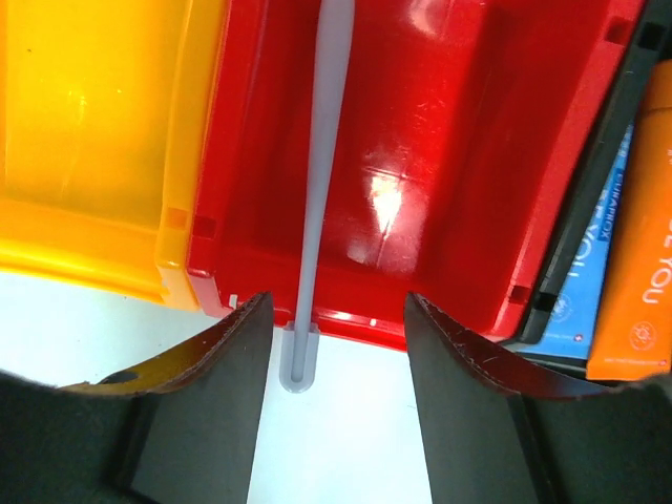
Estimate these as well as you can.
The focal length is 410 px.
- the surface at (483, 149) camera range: 18.7 centimetres
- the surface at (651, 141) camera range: 18.3 centimetres
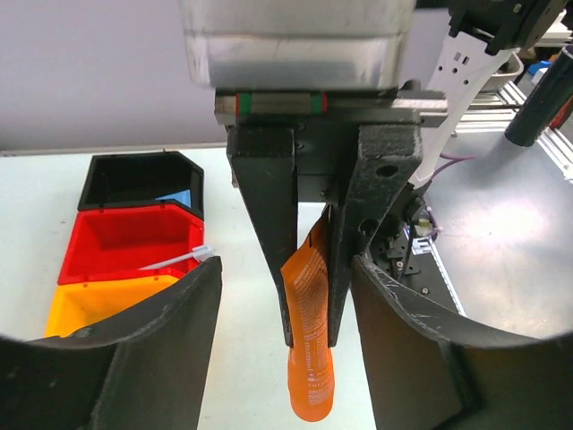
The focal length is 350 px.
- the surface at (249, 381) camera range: 45.9 centimetres
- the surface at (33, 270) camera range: 53.3 centimetres
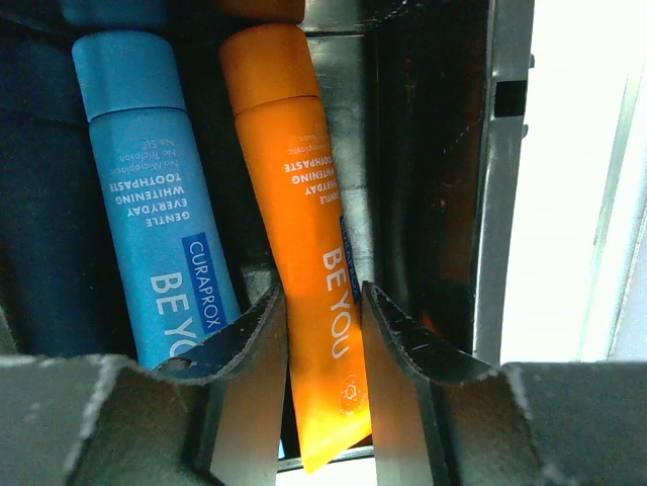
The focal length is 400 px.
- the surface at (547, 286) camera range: 20.5 centimetres
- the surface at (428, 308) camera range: 12.1 centimetres
